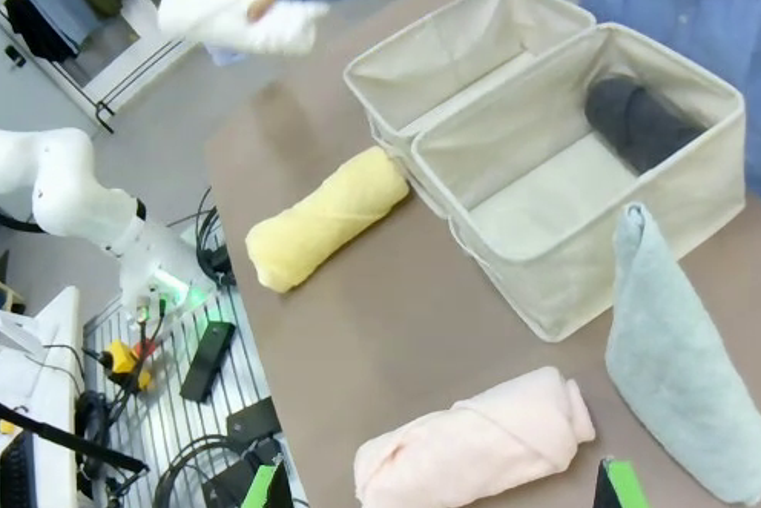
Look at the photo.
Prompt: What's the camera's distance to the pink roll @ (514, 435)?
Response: 44.3 centimetres

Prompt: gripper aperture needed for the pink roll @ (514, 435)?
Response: 8.3 centimetres

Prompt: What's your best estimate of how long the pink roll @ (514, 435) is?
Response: 21.2 centimetres

